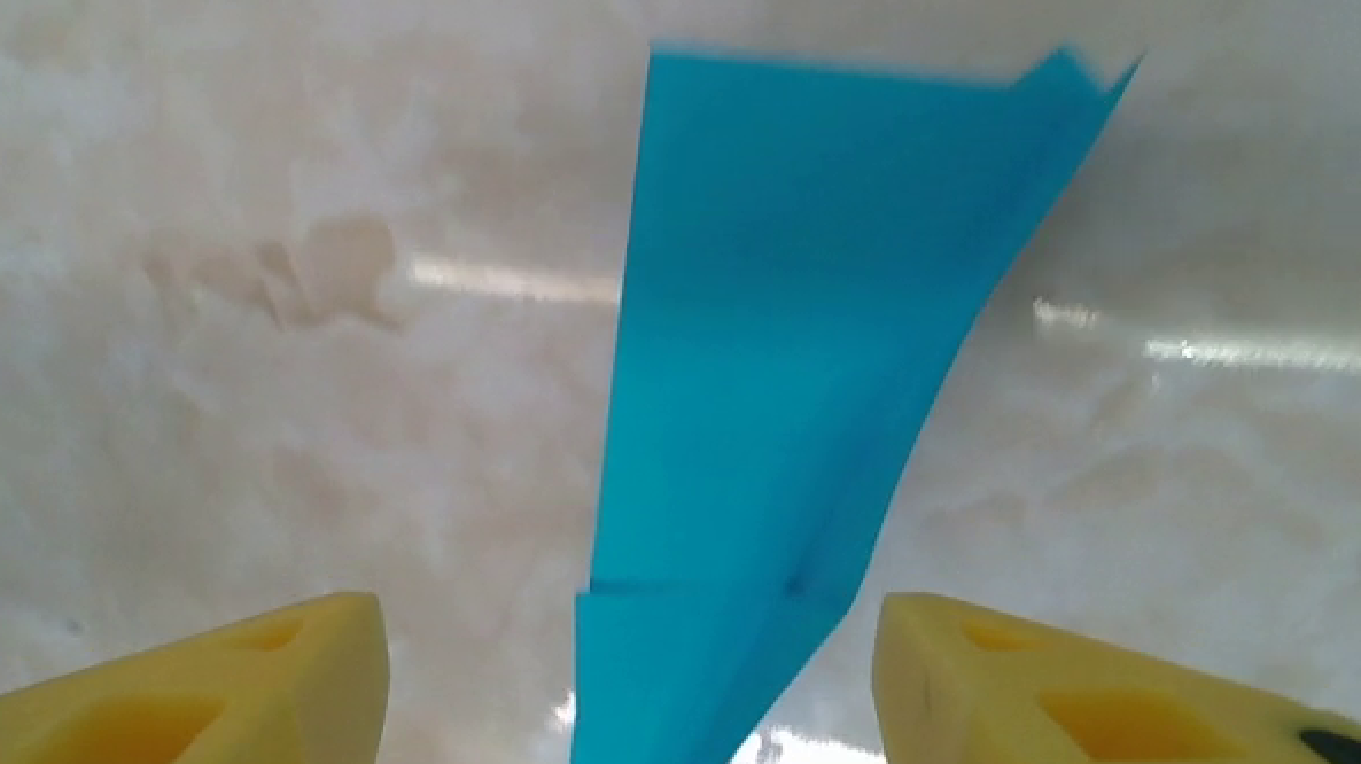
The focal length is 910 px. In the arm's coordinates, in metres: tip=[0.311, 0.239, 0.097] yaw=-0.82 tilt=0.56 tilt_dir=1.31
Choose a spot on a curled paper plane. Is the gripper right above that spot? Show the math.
Curled paper plane: pixel (834, 216)
Where the gripper would land: (775, 474)
Gap right in the image ≈ 0.012 m
Gap up in the image ≈ 0.052 m
Image right, in the arm's axes = (cos(yaw), sin(yaw)) = (cos(-0.82), sin(-0.82)) = (0.682, -0.731)
Image up, in the arm's axes = (-sin(yaw), cos(yaw)) = (0.731, 0.682)
Move = gap right * image right + gap up * image up = 0.012 * (0.682, -0.731) + 0.052 * (0.731, 0.682) = (0.046, 0.027) m
Target = tip + move = (0.311, 0.239) + (0.046, 0.027) = (0.357, 0.266) m
Distance to move = sqrt(0.046^2 + 0.027^2) = 0.053 m
Lined up (within 0.02 m)? 0.053 >= 0.02, so no
